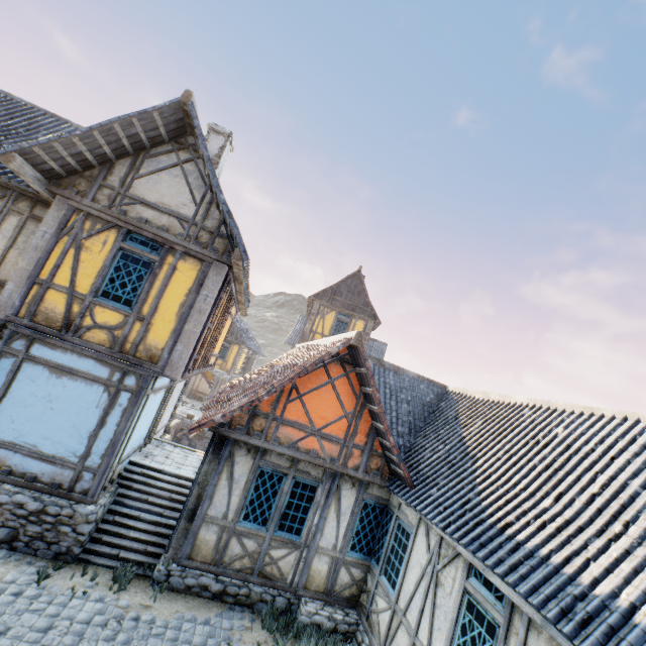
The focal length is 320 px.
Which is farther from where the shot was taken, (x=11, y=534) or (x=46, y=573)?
(x=11, y=534)

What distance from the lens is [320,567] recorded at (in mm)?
7602

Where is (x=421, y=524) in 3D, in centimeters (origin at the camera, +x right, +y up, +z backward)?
(205, -420, -674)

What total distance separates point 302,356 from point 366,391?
2602 millimetres

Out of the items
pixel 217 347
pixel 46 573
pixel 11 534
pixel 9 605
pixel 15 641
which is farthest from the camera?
pixel 217 347

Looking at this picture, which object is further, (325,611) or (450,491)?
(325,611)

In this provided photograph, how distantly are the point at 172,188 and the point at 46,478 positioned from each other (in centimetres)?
701

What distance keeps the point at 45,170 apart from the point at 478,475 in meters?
11.2

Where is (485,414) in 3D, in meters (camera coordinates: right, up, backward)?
(4.18, -2.36, -8.33)

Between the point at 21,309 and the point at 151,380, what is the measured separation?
10.1ft

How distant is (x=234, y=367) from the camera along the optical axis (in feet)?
96.9

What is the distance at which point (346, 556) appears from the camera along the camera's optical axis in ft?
25.4

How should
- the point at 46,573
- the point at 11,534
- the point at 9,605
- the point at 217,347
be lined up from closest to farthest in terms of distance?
the point at 9,605, the point at 46,573, the point at 11,534, the point at 217,347

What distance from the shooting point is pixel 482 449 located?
7.12 m

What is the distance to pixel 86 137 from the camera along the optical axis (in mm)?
6762

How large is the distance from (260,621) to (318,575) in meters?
1.47

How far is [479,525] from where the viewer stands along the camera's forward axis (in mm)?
5297

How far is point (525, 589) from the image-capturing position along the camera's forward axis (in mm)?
3996

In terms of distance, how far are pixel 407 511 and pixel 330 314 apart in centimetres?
1444

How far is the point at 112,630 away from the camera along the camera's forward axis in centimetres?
546

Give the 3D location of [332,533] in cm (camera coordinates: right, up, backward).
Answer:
(23, -504, -774)

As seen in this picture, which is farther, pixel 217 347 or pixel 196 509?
pixel 217 347

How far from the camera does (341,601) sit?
7582mm
